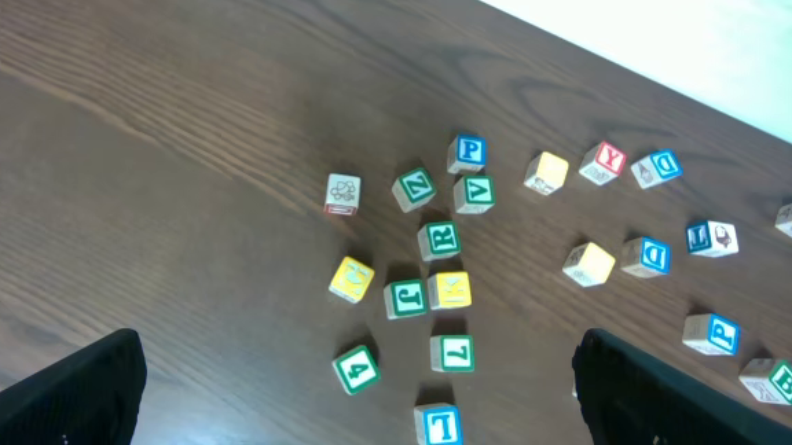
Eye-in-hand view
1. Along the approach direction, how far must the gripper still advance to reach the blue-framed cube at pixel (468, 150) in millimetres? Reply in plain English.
The axial distance from the jaws to the blue-framed cube at pixel (468, 150) is 358 mm.
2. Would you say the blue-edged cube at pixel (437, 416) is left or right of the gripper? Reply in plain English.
The side of the gripper that the blue-edged cube at pixel (437, 416) is on is the right.
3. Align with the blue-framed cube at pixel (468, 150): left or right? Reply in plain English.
Measured against the claw, the blue-framed cube at pixel (468, 150) lies right.
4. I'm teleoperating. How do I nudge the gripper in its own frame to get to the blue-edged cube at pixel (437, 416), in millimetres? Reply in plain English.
Measured from the fingertips in the tool frame, the blue-edged cube at pixel (437, 416) lies 68 mm to the right, 252 mm down and 180 mm forward.
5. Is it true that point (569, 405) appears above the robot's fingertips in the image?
No.
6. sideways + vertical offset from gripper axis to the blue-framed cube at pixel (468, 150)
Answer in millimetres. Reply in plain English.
The in-plane displacement from the gripper axis to the blue-framed cube at pixel (468, 150) amounts to 113 mm to the right and 84 mm down.
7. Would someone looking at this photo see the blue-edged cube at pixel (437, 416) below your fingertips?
Yes.
